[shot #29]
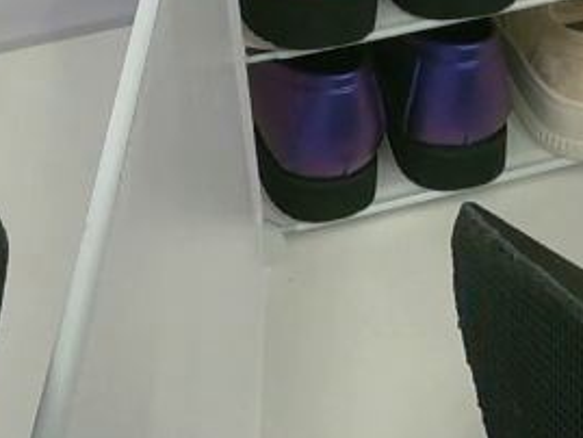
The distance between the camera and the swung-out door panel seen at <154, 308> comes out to 21cm.
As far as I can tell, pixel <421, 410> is 49cm from the camera.
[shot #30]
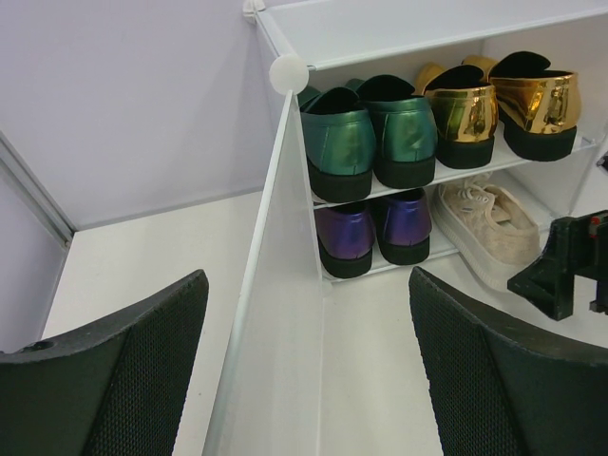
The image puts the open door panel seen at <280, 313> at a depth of 24cm.
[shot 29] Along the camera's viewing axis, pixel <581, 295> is 11cm out.
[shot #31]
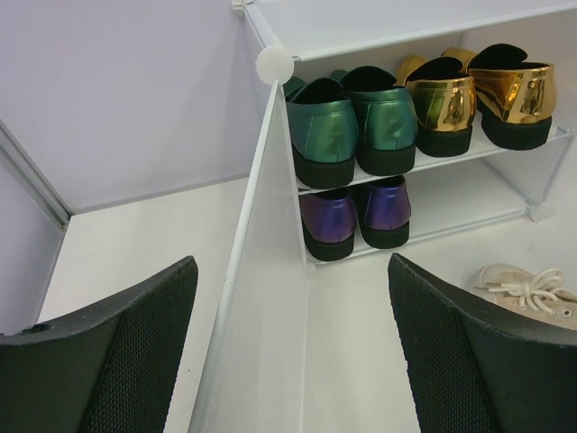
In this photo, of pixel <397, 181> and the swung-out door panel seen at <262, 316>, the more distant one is pixel <397, 181>.
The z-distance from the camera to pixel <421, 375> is 11cm.
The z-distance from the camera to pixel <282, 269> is 31cm.
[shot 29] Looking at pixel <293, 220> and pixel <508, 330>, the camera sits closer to pixel <508, 330>.
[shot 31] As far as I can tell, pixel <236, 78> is 63cm from the camera.
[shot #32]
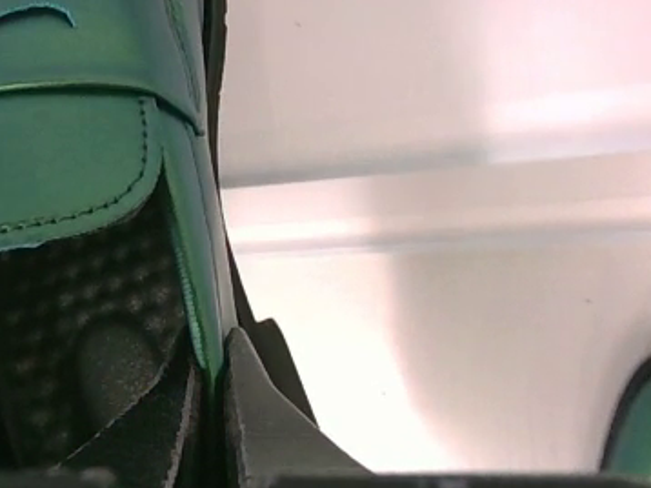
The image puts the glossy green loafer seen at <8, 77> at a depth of 11cm.
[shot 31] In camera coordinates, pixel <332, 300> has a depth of 51cm.
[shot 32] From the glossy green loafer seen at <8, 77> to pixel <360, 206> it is 27cm.
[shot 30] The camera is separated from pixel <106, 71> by 57cm.
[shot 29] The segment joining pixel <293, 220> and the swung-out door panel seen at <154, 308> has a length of 35cm.
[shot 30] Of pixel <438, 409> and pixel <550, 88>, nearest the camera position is pixel <438, 409>.
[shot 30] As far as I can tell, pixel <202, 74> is 60cm from the camera.
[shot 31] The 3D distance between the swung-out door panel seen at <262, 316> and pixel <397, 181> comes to 34cm.
